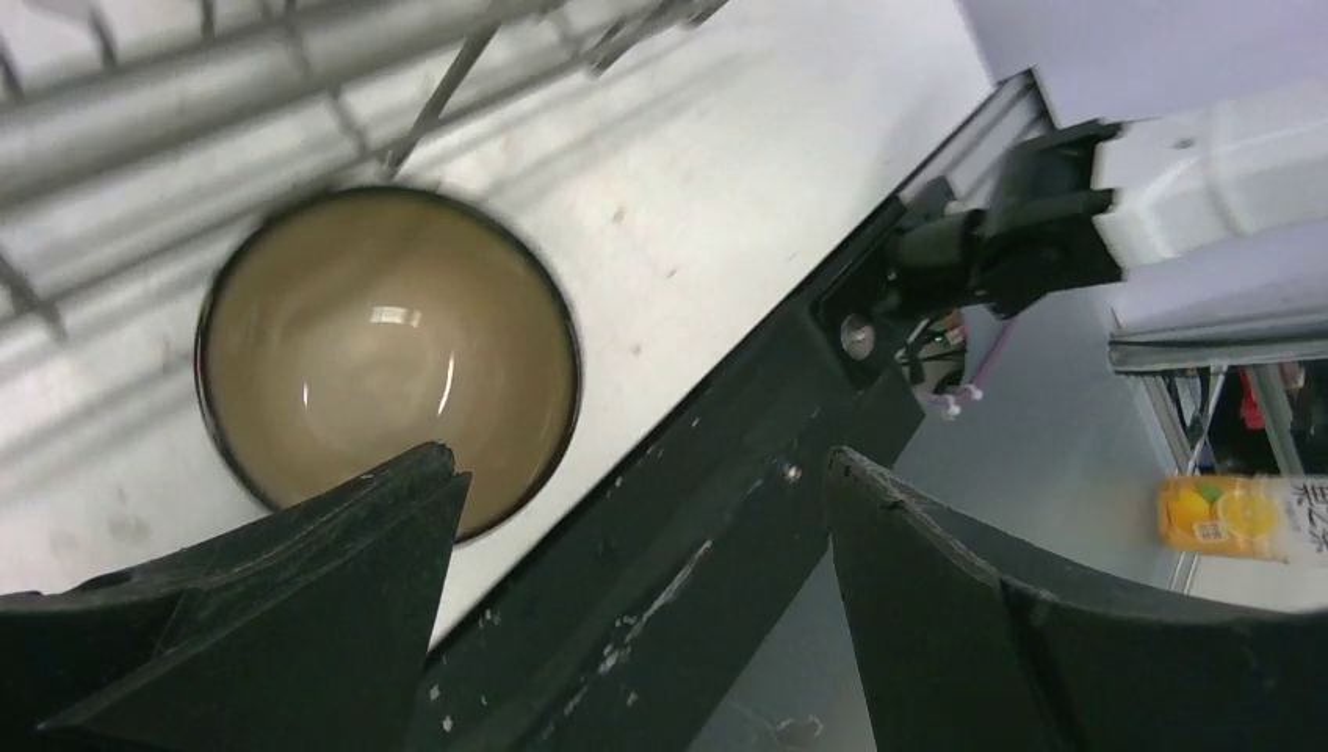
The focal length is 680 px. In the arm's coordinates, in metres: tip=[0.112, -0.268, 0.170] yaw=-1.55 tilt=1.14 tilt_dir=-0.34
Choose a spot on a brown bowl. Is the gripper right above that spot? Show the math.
Brown bowl: at (390, 351)
Going straight down, the gripper lands at: (412, 466)
Gap right in the image: about -0.014 m
Gap up in the image: about 0.045 m
Image right, in the arm's axes = (cos(yaw), sin(yaw)) = (cos(-1.55), sin(-1.55)) = (0.021, -1.000)
Image up, in the arm's axes = (-sin(yaw), cos(yaw)) = (1.000, 0.021)
Move = gap right * image right + gap up * image up = -0.014 * (0.021, -1.000) + 0.045 * (1.000, 0.021) = (0.045, 0.015) m
New position = tip + move = (0.112, -0.268) + (0.045, 0.015) = (0.157, -0.253) m
Distance to move = sqrt(0.045^2 + 0.015^2) = 0.047 m
Lined up (within 0.02 m)? 0.047 >= 0.02, so no
